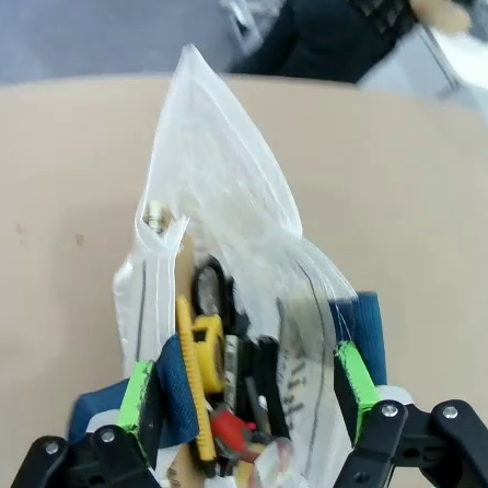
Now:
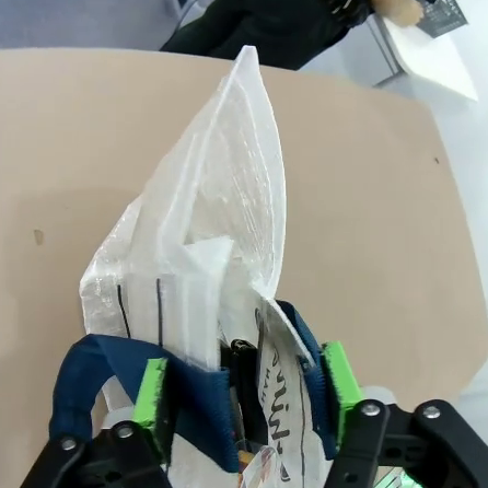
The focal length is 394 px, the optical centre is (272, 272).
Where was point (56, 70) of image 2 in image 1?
[97, 95]
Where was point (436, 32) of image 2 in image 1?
out of view
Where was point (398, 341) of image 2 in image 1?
[452, 352]
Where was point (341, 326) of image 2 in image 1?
[387, 334]
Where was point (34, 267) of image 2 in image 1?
[76, 268]
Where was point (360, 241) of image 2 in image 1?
[409, 248]
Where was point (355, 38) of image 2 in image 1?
[411, 53]
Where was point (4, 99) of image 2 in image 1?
[51, 121]
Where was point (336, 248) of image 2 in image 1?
[382, 256]
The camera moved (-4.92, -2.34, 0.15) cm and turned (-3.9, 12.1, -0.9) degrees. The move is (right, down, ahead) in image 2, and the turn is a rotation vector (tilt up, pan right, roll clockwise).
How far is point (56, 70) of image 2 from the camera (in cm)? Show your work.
In image 1: (97, 95)
Lens distortion: too large to triangulate
Estimated depth ~ 30.7 cm
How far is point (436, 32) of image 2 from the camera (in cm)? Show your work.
In image 1: out of view, so can't triangulate
Estimated depth ~ 104.6 cm
